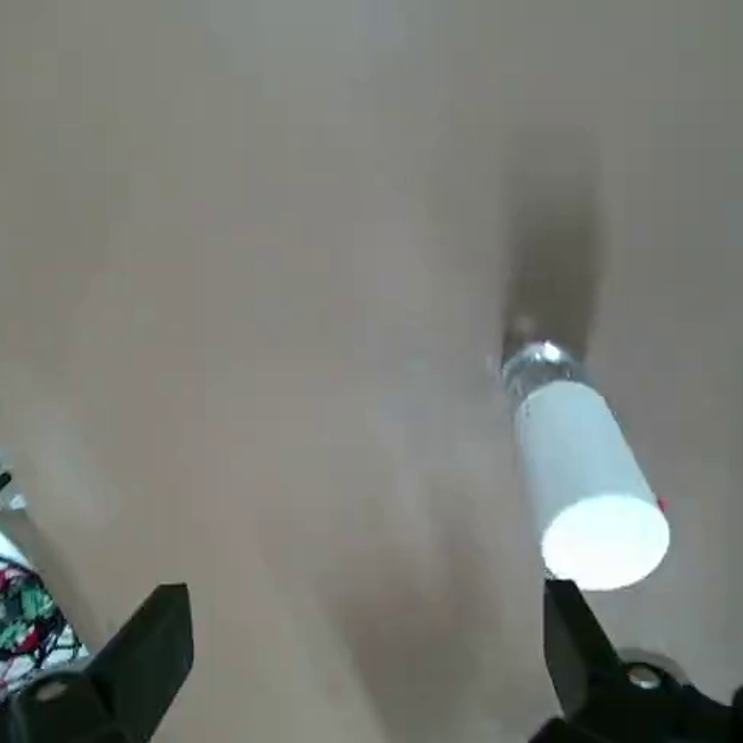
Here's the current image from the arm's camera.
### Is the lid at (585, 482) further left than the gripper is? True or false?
false

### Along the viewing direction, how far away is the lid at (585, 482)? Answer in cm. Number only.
27.1

